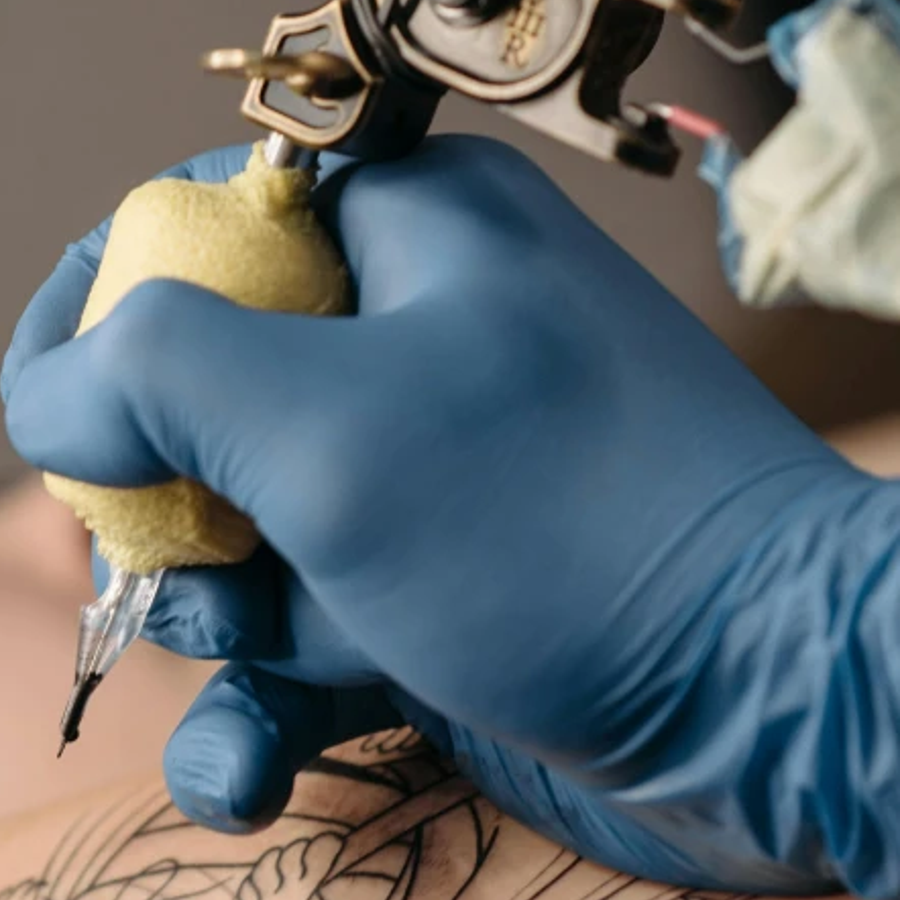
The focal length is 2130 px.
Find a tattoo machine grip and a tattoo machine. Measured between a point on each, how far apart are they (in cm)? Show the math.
Tattoo machine grip: at (229, 263), depth ≈ 37.5 cm
Tattoo machine: at (383, 80), depth ≈ 36.4 cm
Difference across the image ≈ 4.0 cm
Depth difference = 37.5 - 36.4 = 1.1 cm
Distance = sqrt(difference across the image^2 + depth difference^2) = sqrt(4.0^2 + 1.1^2) = 4.1 cm
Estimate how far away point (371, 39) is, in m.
0.359
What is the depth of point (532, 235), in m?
0.379
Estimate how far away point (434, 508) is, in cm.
35.0
